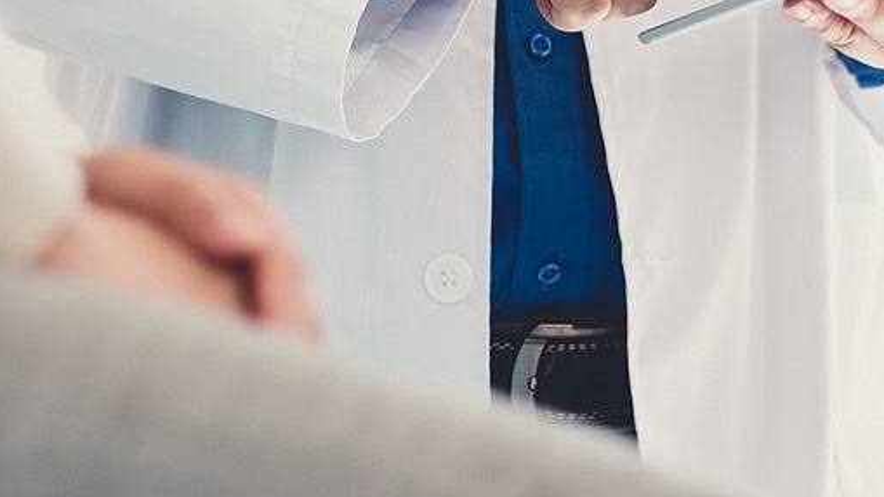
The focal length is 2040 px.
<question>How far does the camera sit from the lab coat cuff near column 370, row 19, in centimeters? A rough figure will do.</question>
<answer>92 cm</answer>
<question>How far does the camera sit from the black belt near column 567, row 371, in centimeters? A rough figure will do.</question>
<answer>101 cm</answer>
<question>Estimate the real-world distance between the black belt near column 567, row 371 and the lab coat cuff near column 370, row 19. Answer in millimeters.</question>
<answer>213 mm</answer>
